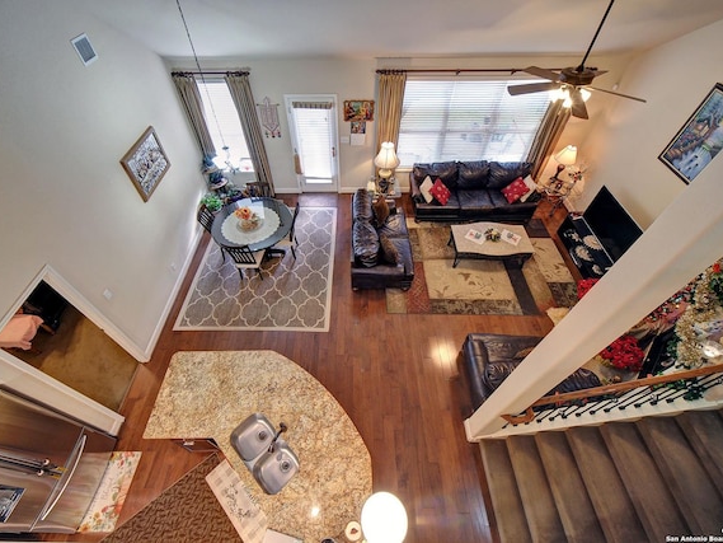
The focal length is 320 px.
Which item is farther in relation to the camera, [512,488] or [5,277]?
[512,488]

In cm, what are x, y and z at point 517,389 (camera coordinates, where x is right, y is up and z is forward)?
(128, -97, 262)

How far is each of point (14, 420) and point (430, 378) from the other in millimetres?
4041

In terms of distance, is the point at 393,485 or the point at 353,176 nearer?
the point at 393,485

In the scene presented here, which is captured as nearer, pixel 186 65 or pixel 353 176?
pixel 186 65

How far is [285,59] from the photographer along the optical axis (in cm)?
532

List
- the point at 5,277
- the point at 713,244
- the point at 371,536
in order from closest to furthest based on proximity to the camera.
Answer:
the point at 713,244, the point at 371,536, the point at 5,277

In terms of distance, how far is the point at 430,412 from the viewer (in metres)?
3.98

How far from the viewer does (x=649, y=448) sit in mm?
2675

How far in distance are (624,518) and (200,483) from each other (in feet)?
13.0

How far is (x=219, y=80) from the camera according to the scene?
18.3ft

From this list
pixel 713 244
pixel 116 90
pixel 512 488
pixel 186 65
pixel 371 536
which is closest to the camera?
pixel 713 244

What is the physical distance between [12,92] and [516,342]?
5579mm

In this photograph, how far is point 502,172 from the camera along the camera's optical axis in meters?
6.27

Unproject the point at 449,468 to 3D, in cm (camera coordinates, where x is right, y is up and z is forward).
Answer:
(98, -218, 358)

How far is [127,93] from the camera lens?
423cm

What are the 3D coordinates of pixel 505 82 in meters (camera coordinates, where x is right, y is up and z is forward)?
(2.56, 3.36, 5.70)

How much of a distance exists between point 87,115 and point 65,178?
81 cm

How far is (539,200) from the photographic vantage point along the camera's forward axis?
6115 millimetres

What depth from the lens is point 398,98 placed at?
5.70 metres

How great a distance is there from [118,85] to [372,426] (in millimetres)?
5181

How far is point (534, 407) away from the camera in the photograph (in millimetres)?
3029

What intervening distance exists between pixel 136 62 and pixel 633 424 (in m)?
7.09
